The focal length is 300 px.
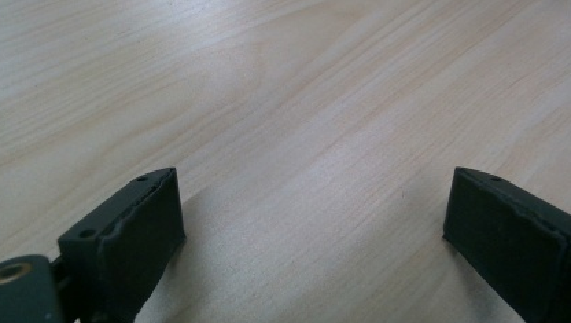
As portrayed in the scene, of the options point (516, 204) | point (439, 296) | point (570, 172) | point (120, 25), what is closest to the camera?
point (516, 204)

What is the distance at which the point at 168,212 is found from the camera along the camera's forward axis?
79 millimetres

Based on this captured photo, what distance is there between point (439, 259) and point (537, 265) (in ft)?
0.126

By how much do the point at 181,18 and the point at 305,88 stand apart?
7.6 centimetres

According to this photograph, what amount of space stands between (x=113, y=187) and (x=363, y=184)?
0.296 feet

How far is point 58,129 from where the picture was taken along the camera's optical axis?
11.7 cm

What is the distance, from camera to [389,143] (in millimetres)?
116

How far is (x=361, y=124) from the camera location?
12.0cm

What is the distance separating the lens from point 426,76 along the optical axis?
0.133 metres

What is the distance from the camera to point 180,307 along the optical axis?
8.8cm

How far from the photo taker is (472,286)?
9.3 centimetres

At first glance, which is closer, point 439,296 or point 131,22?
point 439,296

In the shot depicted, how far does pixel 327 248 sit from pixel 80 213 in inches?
3.35

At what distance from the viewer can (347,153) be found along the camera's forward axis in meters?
0.114

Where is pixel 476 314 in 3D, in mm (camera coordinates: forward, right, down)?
(89, 58, 46)

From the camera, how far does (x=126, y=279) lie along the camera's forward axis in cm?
6.2

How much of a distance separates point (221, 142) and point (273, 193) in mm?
29

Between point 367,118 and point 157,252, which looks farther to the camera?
point 367,118

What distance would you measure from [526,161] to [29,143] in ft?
0.630

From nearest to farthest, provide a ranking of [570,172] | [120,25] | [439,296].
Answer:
[439,296], [570,172], [120,25]

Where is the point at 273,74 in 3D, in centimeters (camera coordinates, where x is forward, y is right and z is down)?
(13.2, -0.5, -3.8)

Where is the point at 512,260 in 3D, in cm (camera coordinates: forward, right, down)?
(6.5, 5.0, 2.2)
